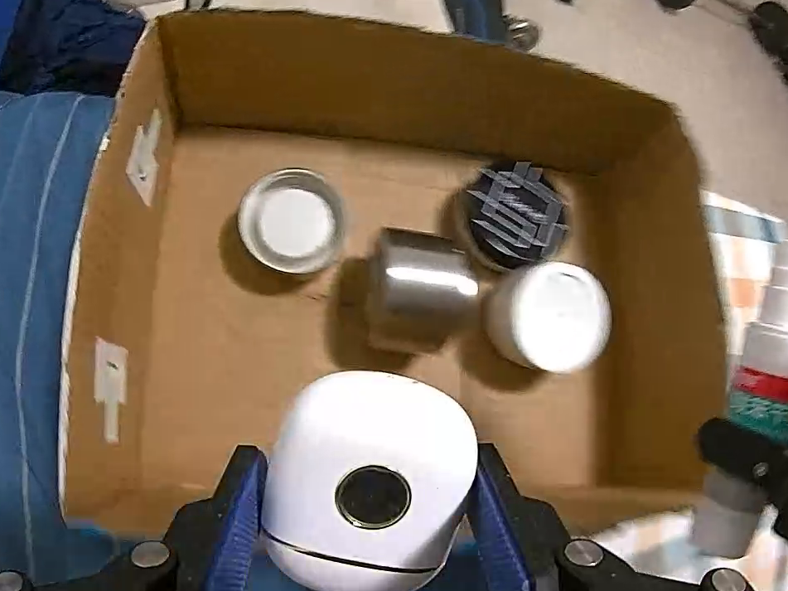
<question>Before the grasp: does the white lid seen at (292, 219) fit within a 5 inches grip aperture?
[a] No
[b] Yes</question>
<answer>[b]</answer>
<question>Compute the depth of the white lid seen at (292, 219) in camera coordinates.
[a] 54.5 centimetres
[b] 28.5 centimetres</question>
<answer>[b]</answer>
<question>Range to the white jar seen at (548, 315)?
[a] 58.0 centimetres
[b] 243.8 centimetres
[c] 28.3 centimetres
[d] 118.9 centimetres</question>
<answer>[c]</answer>
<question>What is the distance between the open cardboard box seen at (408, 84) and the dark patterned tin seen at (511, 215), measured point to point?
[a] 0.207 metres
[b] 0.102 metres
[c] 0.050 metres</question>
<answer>[b]</answer>
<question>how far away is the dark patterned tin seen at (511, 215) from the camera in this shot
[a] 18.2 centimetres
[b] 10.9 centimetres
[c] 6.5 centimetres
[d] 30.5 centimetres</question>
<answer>[d]</answer>
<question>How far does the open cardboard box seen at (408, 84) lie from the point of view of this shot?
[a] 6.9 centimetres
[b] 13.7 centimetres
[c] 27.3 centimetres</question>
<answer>[c]</answer>
